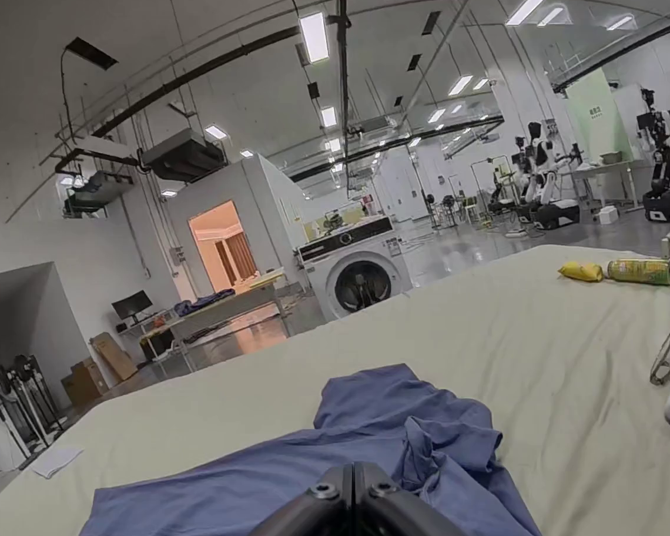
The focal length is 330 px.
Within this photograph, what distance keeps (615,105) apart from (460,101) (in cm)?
493.4

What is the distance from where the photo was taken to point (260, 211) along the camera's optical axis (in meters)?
6.927

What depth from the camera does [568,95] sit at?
14.118 ft

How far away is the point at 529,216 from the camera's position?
487.7cm

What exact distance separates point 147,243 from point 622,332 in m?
7.322

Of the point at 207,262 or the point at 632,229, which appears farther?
the point at 207,262

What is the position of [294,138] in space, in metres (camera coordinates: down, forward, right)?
(-3.613, 8.956, -1.139)

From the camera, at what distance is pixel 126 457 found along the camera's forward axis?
0.581 metres

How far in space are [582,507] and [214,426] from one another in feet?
2.108

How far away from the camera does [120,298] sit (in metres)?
5.580

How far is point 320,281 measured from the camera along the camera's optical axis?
2054 mm

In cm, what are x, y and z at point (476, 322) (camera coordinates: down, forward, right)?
(10.8, 64.5, 29.3)

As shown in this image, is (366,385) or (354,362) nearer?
(366,385)

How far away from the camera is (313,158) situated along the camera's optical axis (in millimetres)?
8725

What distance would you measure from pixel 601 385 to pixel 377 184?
26.241 feet

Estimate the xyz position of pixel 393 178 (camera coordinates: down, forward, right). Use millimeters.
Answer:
(-2204, 7924, 1384)

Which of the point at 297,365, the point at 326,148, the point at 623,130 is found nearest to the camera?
the point at 297,365

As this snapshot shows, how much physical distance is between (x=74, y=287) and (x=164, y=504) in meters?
5.937

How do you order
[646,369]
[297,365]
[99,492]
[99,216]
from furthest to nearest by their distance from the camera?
[99,216]
[297,365]
[99,492]
[646,369]

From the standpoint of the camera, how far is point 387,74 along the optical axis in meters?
8.332

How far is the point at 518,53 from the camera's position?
219.16 inches

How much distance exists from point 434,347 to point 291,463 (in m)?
0.347

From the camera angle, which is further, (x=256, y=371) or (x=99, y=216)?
(x=99, y=216)
